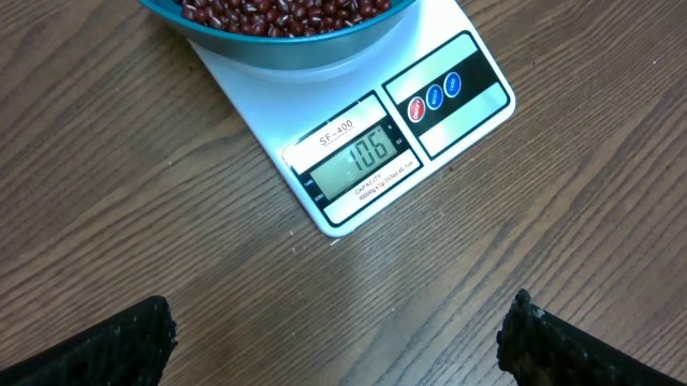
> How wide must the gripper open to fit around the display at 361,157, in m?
0.021m.
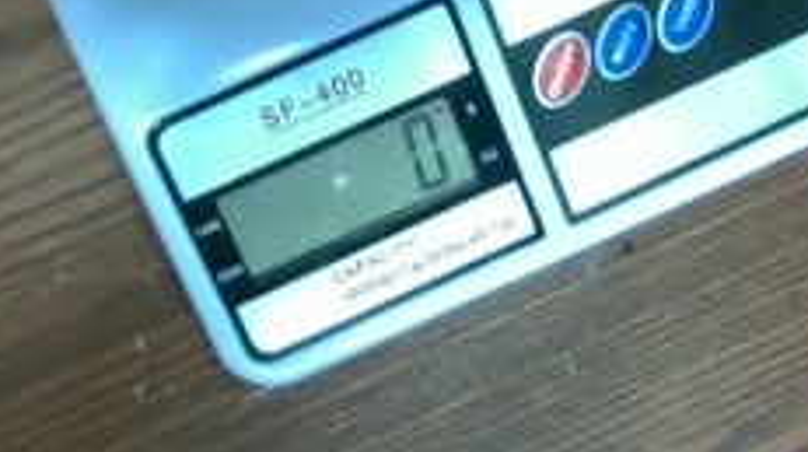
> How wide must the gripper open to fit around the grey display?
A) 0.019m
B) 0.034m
A)
